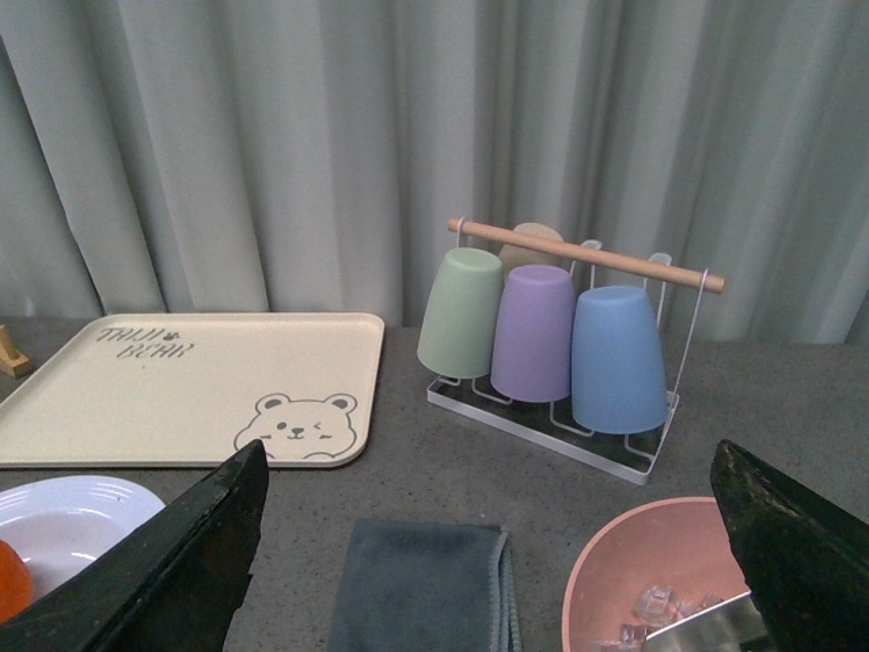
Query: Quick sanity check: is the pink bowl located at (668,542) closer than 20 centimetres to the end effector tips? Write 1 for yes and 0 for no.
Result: 0
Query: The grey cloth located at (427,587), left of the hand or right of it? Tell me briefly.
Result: Left, no doubt.
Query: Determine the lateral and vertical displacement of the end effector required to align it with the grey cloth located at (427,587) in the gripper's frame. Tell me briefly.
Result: You'd move 1.4 centimetres left and 27.2 centimetres down.
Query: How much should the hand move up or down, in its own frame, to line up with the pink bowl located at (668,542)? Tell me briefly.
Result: It's 21.0 centimetres down in the gripper's frame.
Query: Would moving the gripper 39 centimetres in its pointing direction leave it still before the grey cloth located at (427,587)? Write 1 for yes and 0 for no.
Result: 0
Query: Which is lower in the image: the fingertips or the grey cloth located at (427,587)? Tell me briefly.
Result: The grey cloth located at (427,587) is lower in the image.
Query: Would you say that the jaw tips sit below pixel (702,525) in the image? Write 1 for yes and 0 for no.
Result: 0.
